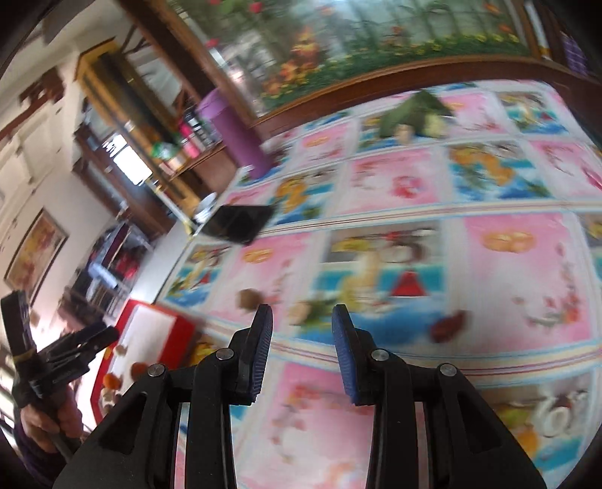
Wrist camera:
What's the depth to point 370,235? 8.9 in.
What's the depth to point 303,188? 14.0 in.
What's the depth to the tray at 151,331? 11.9 in.
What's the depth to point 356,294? 7.6 in.
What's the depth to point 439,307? 5.8 in.
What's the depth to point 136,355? 11.1 in.
